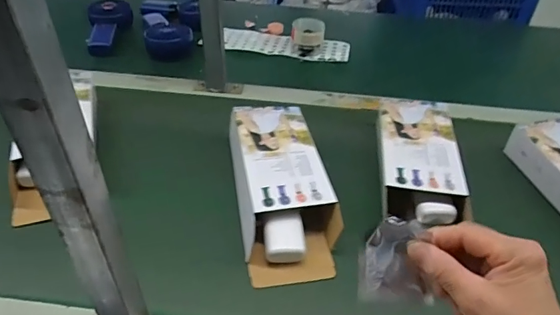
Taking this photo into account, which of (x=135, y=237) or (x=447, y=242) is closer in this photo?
(x=447, y=242)

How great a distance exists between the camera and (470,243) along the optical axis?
1.116ft

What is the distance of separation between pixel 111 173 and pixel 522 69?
1.352 metres

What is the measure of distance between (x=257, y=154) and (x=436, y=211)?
23.1cm

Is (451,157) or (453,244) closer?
(453,244)

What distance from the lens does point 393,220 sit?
551 mm

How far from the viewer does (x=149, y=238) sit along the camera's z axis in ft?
2.189

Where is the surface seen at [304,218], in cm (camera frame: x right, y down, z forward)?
(3.0, 7.5, 54.2)

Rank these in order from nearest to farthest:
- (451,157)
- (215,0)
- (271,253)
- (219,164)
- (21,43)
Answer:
1. (21,43)
2. (271,253)
3. (451,157)
4. (215,0)
5. (219,164)

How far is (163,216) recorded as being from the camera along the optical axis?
68.2 cm

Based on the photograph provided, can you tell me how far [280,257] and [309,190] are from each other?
0.278ft

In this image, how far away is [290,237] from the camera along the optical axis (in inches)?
19.72

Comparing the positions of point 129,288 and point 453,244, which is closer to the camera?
point 453,244

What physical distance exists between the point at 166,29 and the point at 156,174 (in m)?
0.298

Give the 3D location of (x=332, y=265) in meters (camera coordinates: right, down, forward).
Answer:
(0.060, 0.124, 0.501)

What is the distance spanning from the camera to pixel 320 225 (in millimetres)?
539

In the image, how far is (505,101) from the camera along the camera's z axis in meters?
1.489

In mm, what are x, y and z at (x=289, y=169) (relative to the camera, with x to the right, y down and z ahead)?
(11, 15, 544)

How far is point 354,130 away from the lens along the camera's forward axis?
705 mm

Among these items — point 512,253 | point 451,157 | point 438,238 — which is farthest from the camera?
point 451,157

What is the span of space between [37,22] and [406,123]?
1.669 feet

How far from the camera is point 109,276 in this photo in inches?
13.56

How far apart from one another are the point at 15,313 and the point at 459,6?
1.734 metres
